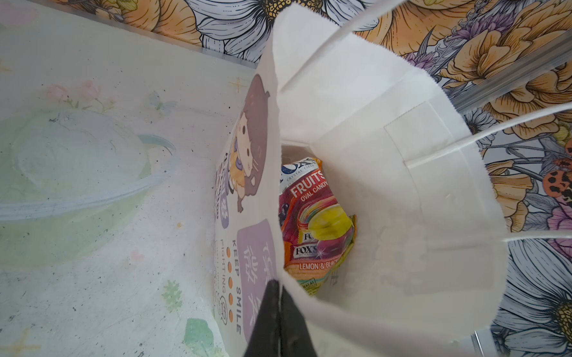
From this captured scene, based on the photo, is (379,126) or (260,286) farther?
(379,126)

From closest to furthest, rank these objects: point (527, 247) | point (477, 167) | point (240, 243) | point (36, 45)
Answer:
point (240, 243) < point (477, 167) < point (36, 45) < point (527, 247)

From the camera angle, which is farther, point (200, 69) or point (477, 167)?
point (200, 69)

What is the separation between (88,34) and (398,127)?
0.477 metres

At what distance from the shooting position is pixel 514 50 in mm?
493

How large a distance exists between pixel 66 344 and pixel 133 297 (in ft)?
0.219

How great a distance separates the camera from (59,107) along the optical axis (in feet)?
0.954

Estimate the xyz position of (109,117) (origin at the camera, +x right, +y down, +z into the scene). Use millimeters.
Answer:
(-263, -85, 313)

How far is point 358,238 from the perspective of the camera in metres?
0.270

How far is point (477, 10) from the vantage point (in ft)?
1.310

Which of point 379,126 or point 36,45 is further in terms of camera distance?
point 36,45

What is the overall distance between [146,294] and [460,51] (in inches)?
28.53

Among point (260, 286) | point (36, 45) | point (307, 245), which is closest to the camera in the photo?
point (260, 286)

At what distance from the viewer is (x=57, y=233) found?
0.837ft

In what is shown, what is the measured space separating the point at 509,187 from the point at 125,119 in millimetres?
829

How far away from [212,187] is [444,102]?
1.006 ft

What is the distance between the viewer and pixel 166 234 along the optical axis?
0.987 ft

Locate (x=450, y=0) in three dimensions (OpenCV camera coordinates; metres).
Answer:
(0.291, -0.295, 0.380)

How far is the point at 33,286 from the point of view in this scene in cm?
23.6

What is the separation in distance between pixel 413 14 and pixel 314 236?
43.5 cm

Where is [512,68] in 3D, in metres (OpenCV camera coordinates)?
(0.548, -0.249, 0.529)

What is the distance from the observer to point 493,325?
1.822 ft

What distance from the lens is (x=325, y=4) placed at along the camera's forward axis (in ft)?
1.220
